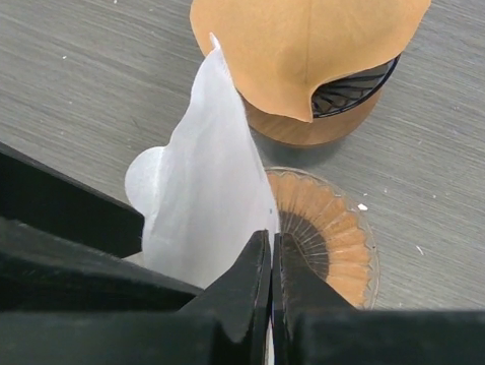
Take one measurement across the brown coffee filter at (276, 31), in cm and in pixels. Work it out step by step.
Actual size ≈ 9.9 cm
Edges: (194, 31), (414, 31)
Size in pixels = 414 - 194 = 220 px
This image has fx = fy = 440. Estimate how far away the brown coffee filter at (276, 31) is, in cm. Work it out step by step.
Depth = focal length × actual size / size in pixels = 440 × 9.9 / 220 = 19.8 cm
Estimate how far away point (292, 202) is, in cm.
25.6
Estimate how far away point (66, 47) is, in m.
0.42
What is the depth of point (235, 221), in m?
0.14
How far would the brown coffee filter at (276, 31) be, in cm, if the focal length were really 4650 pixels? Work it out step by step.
Depth = focal length × actual size / size in pixels = 4650 × 9.9 / 220 = 209.2 cm
